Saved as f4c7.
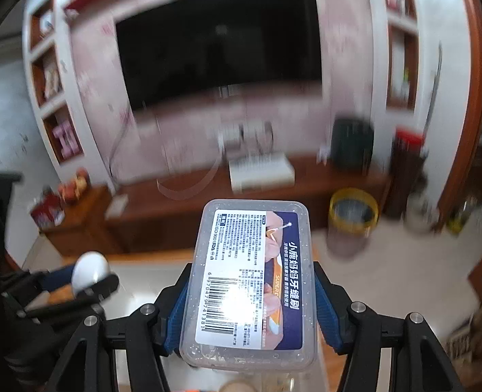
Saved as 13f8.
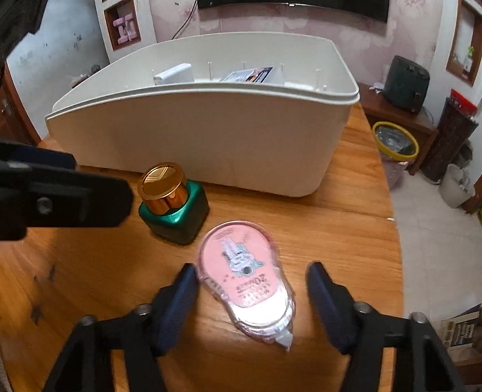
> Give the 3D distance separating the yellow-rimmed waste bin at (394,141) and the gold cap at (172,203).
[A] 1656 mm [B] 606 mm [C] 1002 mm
C
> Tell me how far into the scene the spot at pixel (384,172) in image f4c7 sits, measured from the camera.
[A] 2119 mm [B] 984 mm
B
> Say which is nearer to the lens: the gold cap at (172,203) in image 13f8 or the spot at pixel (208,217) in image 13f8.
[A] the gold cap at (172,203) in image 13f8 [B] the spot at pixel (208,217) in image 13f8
A
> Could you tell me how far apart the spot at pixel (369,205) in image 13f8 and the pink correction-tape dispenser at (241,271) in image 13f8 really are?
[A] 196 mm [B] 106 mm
B
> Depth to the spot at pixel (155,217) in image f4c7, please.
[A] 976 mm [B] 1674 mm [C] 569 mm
A
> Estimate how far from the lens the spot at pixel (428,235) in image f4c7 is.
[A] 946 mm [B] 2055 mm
A
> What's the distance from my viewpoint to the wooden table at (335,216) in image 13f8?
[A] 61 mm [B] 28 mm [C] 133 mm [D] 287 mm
C
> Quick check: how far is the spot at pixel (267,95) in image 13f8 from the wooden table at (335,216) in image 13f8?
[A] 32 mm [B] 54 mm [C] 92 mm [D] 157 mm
C
